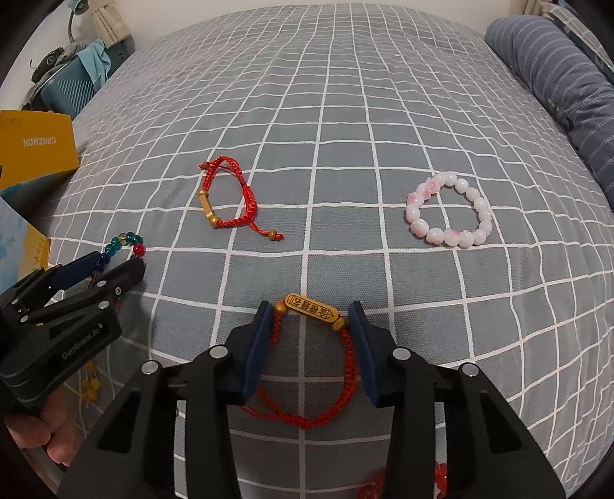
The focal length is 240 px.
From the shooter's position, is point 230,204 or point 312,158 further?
point 312,158

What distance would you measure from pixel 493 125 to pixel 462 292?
276mm

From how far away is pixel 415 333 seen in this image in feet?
0.379

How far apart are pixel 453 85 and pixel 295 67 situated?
0.895 ft

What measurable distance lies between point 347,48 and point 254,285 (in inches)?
19.21

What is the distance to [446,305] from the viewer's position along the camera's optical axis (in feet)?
0.398

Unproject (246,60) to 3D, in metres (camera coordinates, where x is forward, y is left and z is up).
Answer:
(0.338, 0.131, 0.371)

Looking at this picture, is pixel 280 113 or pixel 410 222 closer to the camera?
pixel 410 222

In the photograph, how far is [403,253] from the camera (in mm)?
139

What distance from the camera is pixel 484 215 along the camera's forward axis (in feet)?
0.460

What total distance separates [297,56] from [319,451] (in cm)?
51.3

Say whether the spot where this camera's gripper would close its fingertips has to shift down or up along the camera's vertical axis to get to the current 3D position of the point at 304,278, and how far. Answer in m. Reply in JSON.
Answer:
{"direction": "up", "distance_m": 0.021}

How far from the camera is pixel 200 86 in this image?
0.293 m

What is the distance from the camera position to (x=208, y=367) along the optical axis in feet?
0.217

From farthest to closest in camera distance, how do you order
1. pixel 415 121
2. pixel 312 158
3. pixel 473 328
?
pixel 415 121 > pixel 312 158 > pixel 473 328

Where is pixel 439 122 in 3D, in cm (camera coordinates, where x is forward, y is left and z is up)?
(21.6, -14.7, 14.7)

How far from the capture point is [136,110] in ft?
0.988

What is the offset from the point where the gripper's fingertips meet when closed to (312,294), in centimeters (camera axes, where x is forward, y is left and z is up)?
(0.0, 0.1, 1.2)

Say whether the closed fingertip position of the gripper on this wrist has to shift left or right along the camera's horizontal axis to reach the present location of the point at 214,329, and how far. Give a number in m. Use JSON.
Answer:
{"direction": "left", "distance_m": 0.057}

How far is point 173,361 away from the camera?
113mm

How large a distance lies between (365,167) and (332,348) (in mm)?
135

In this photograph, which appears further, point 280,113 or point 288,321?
point 280,113

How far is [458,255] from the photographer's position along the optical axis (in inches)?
5.31

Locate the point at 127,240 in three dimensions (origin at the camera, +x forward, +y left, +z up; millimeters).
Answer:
(149, 150, 8)

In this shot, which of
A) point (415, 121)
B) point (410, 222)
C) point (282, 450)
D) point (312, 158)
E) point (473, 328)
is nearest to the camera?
point (282, 450)

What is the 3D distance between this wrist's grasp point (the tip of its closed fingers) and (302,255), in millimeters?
36

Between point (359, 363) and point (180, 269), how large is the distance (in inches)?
4.92
